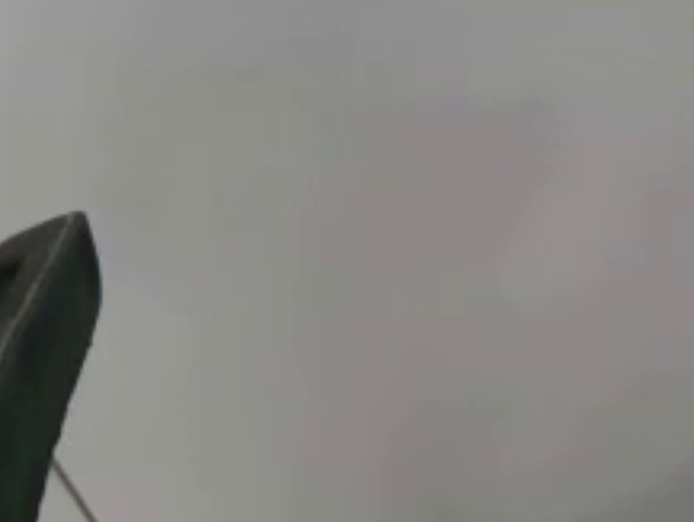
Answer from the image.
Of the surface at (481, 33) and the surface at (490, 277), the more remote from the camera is the surface at (490, 277).
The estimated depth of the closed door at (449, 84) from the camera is 27.3 cm.
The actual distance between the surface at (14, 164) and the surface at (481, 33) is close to 11.8 cm.
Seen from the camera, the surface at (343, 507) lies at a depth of 40.1 cm.
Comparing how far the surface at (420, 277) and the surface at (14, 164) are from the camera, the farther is the surface at (420, 277).
